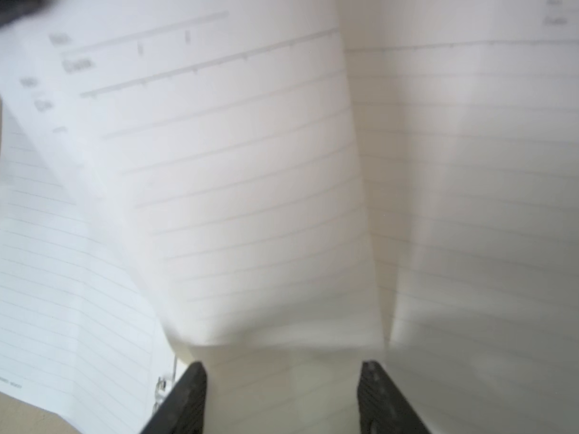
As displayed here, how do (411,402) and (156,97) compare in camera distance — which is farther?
(411,402)

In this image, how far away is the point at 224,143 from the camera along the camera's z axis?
0.245ft

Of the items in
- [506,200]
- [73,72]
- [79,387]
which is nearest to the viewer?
[73,72]

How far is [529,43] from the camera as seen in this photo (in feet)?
0.305

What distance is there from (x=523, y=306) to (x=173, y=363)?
0.144 meters

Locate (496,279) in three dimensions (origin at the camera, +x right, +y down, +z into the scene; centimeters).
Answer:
(6.4, 1.8, 10.1)

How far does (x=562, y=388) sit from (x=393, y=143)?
0.273ft

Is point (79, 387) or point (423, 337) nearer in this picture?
point (423, 337)

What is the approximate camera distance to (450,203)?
0.104 meters

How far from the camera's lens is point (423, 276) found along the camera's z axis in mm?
109

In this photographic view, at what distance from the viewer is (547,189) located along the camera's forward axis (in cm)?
9.4

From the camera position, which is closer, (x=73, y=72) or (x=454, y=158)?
(x=73, y=72)

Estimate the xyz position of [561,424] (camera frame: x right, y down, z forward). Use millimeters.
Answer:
(79, 56, 96)

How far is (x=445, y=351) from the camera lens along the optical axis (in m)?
0.108

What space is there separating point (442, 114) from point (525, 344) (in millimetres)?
70

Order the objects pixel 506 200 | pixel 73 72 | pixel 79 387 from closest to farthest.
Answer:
pixel 73 72 → pixel 506 200 → pixel 79 387

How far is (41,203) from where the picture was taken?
0.195m

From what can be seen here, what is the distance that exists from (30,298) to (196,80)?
21.4cm

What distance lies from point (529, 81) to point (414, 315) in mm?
75

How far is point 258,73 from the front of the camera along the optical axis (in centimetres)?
7.1

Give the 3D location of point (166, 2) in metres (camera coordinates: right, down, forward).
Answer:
(-0.025, -0.040, 0.063)

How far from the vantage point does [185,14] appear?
2.53 inches

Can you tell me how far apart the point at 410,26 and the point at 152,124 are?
0.291 ft
